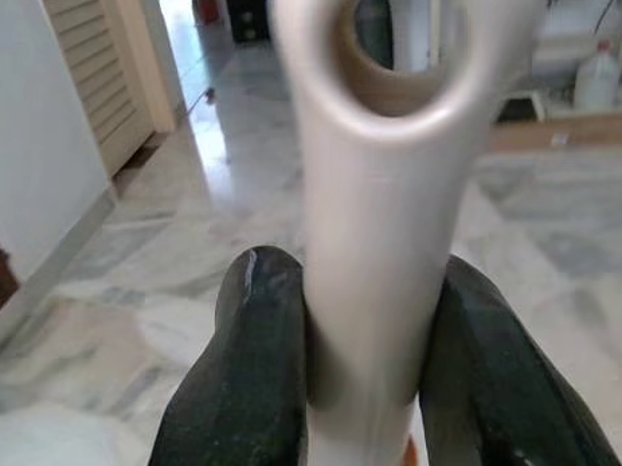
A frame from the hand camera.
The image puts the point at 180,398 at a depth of 7 cm.
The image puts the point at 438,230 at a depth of 7 cm.
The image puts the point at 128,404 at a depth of 108 cm.
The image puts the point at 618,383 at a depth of 97 cm.
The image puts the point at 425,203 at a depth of 7 cm.
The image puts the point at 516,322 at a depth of 8 cm.
